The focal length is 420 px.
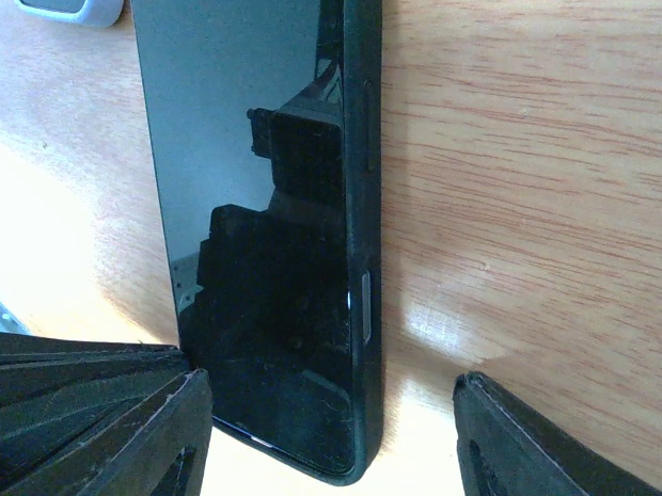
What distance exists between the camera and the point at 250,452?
15.2cm

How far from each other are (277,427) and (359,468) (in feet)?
0.09

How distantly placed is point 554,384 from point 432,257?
3.6 centimetres

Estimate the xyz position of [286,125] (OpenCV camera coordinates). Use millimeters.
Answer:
(-10, -28, 96)

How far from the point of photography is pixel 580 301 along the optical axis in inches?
3.13

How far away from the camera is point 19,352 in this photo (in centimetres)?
11.2

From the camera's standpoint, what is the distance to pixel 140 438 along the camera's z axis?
0.213 feet

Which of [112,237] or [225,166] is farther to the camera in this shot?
[112,237]

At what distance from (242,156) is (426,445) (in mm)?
87

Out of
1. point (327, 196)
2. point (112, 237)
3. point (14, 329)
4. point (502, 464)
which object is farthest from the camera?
point (14, 329)

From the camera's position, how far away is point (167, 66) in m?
0.12

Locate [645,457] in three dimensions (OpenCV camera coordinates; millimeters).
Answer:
(58, 39, 78)

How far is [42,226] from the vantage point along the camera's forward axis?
0.748ft

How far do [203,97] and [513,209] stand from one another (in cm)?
8.1

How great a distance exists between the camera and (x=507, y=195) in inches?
3.30

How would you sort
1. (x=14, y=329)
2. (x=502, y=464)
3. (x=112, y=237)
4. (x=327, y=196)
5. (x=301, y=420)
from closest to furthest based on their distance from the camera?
(x=502, y=464)
(x=327, y=196)
(x=301, y=420)
(x=112, y=237)
(x=14, y=329)

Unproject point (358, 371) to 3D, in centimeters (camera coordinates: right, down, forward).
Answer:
(0.7, 3.0, 10.1)

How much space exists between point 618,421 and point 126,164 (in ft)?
0.57

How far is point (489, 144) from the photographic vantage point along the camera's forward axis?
0.276ft

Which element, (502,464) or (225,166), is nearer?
(502,464)

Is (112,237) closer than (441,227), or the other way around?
(441,227)

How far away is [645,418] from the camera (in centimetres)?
7.7

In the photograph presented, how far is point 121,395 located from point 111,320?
0.291 ft
